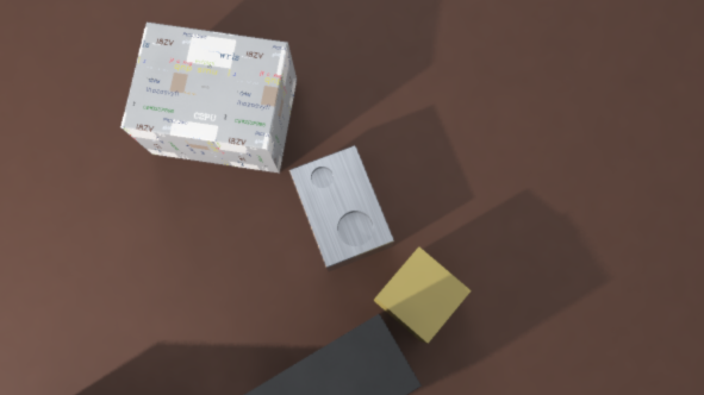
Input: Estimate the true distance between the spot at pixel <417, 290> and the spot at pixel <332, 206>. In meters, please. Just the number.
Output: 0.081
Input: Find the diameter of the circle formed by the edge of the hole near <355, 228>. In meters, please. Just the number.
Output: 0.025
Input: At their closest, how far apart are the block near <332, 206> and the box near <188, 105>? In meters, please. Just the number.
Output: 0.012
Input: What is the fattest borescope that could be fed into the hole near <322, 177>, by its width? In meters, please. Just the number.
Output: 0.016
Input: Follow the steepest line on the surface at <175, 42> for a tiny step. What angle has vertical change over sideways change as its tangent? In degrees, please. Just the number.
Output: 0
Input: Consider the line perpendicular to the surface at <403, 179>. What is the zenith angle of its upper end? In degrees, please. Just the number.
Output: 0
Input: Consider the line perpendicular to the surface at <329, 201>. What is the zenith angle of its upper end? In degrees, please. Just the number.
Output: 0
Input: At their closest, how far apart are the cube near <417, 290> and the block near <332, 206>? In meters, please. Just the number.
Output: 0.015
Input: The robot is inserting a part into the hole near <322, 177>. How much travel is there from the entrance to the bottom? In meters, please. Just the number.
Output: 0.005
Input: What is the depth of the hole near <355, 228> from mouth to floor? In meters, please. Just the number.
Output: 0.007
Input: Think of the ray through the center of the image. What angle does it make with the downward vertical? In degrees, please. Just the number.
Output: 12
